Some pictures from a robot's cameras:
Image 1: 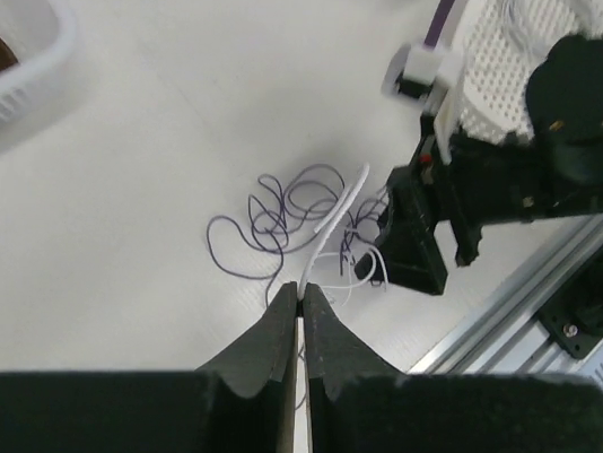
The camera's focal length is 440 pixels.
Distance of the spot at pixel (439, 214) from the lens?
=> 310 millimetres.
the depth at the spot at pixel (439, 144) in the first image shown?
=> 291 millimetres.
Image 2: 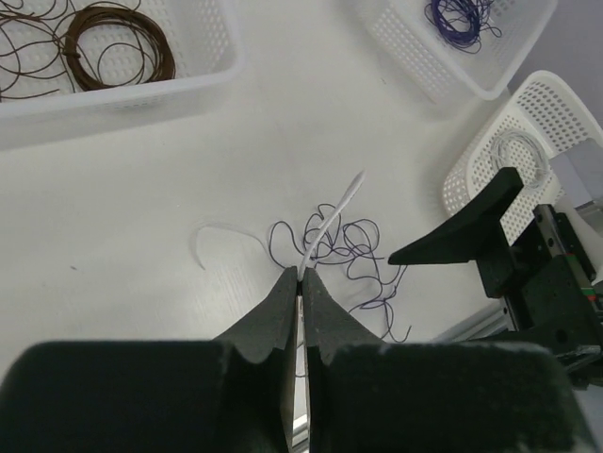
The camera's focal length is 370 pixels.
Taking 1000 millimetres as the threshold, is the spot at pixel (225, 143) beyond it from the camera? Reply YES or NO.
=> NO.
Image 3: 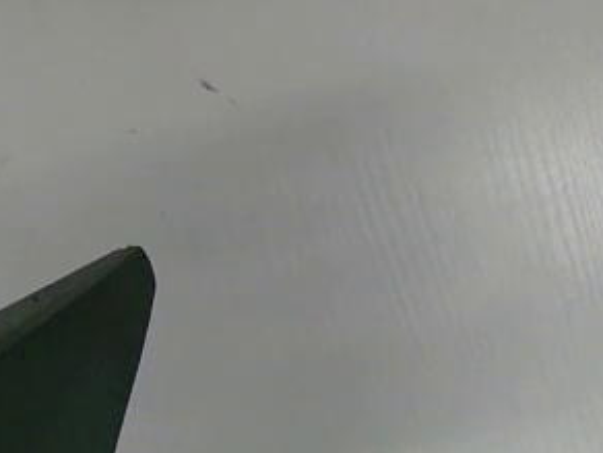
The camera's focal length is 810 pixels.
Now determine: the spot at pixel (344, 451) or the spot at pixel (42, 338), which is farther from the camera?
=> The spot at pixel (344, 451).
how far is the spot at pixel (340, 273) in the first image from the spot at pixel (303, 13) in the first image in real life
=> 304 millimetres.
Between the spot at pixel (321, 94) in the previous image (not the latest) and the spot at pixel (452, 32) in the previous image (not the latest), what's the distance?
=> 313 millimetres.
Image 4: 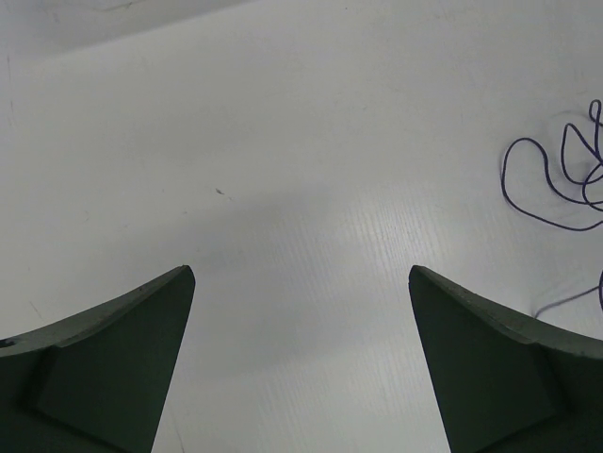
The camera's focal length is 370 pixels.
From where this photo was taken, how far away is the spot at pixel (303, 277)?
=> 296 millimetres.
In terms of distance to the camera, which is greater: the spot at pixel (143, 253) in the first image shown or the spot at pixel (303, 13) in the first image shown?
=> The spot at pixel (303, 13) in the first image shown.
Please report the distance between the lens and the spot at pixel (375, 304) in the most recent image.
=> 292 millimetres.
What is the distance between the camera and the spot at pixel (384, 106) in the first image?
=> 513 millimetres.
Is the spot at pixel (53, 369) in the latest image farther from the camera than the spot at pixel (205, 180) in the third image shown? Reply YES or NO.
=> NO.
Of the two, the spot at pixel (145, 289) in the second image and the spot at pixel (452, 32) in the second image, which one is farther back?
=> The spot at pixel (452, 32) in the second image.
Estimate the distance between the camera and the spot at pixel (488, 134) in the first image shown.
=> 471 millimetres.
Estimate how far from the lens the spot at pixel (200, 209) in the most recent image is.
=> 301 millimetres.
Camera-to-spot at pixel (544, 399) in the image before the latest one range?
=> 289 millimetres.
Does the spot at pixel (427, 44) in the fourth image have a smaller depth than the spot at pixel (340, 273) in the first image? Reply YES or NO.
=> YES.
